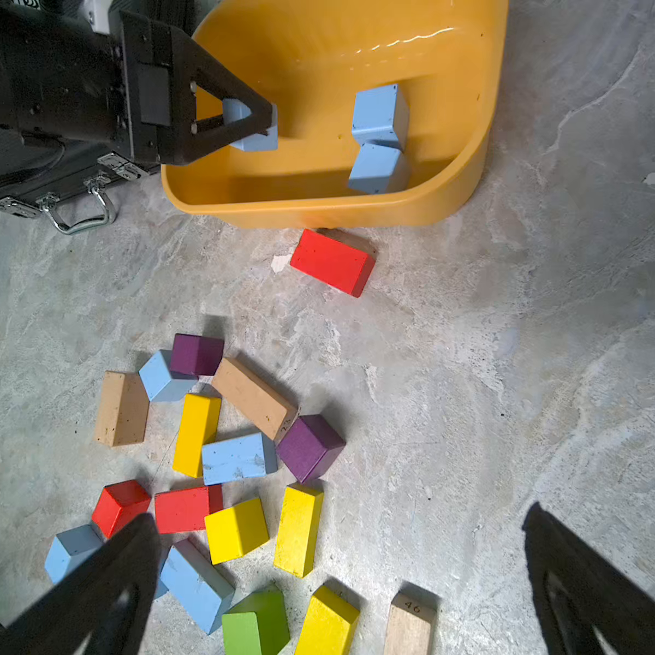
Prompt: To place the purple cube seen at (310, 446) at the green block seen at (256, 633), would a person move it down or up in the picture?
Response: down

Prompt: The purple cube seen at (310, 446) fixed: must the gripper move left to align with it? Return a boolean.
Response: true

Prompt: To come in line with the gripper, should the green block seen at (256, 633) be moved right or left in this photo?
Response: right

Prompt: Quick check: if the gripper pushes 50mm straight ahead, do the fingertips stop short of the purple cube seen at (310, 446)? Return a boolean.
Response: true

